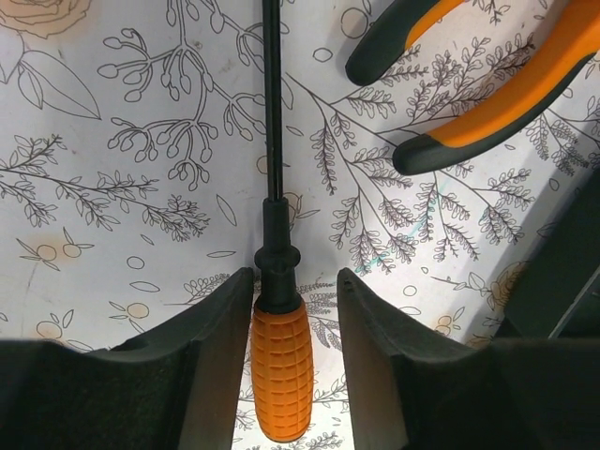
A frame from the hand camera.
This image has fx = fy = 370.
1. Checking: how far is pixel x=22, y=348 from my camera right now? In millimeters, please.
34
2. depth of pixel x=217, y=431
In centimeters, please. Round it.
8
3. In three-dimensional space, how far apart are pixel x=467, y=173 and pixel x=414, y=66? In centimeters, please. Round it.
5
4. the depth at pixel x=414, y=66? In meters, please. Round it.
0.12
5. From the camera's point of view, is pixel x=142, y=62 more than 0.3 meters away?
No
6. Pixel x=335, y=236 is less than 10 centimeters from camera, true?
No
